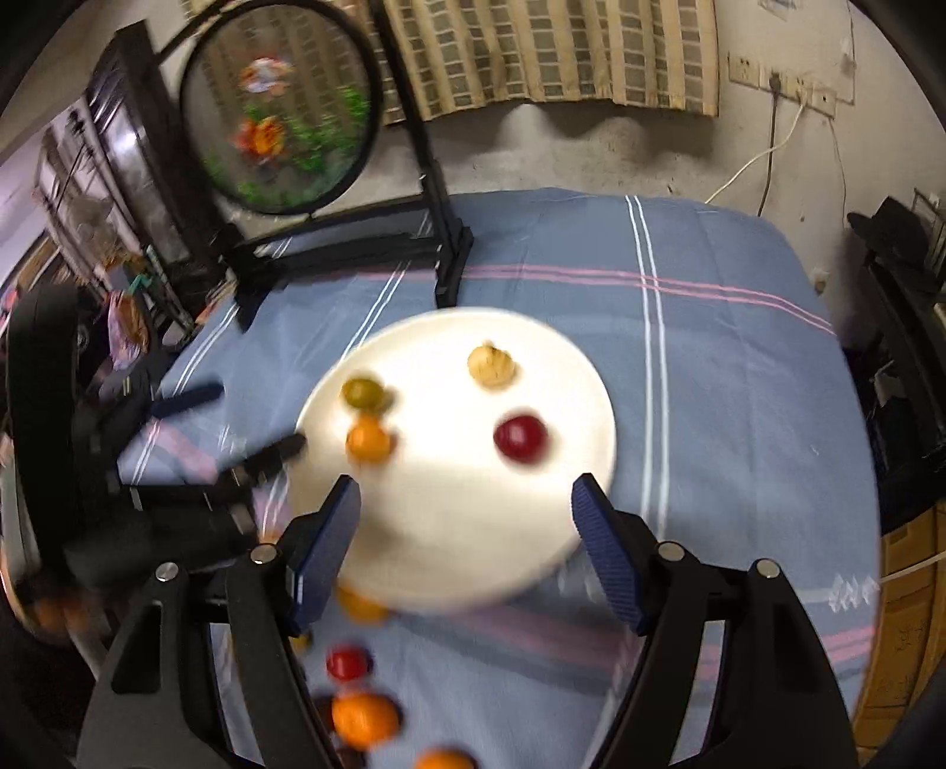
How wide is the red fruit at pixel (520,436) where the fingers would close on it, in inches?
The width of the red fruit at pixel (520,436) is 1.4 inches.

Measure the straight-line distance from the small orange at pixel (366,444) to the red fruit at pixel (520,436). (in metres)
The actual distance between the small orange at pixel (366,444) and the red fruit at pixel (520,436) is close to 0.120 metres.

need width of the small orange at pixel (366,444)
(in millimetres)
The true width of the small orange at pixel (366,444) is 36 millimetres.

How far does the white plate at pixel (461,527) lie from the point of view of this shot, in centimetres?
The camera sees the white plate at pixel (461,527) at a depth of 24.3 centimetres.

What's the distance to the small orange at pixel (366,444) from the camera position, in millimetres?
From where the picture was taken, the small orange at pixel (366,444) is about 274 millimetres away.

